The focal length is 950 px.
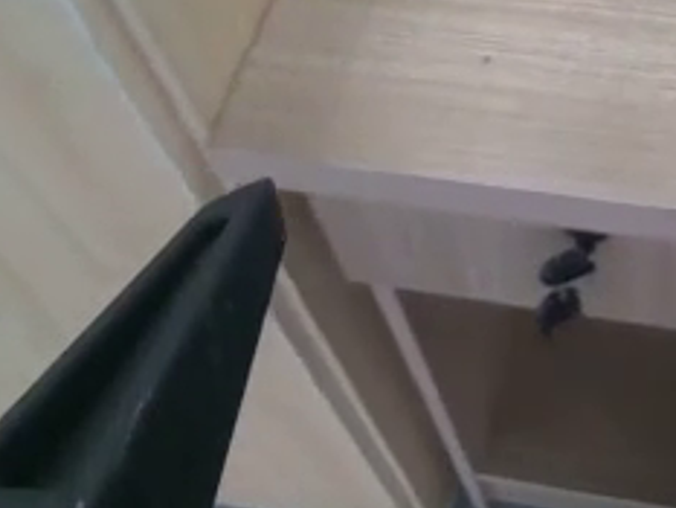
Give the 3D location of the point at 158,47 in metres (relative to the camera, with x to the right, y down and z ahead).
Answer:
(-0.067, -0.080, 0.391)

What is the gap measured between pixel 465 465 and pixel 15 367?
367 millimetres

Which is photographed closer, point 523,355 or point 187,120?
point 187,120

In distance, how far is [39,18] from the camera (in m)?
0.36

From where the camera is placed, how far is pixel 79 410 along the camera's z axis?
9.9 centimetres

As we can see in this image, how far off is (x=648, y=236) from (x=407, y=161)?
0.349ft

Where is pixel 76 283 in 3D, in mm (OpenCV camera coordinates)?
(-137, 16, 561)

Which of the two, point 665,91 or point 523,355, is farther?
point 523,355

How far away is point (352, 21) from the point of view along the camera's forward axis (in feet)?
1.48

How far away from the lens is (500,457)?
895 mm

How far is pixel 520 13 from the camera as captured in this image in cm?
43.1

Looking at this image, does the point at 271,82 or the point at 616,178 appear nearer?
the point at 616,178

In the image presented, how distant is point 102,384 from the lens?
10.2 cm

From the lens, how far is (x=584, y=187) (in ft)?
1.24

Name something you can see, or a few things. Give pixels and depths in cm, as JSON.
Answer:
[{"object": "key", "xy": [561, 274], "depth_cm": 41.1}]

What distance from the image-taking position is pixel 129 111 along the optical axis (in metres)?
0.40

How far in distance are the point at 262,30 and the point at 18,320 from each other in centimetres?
27.5

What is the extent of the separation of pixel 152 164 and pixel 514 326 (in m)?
0.59
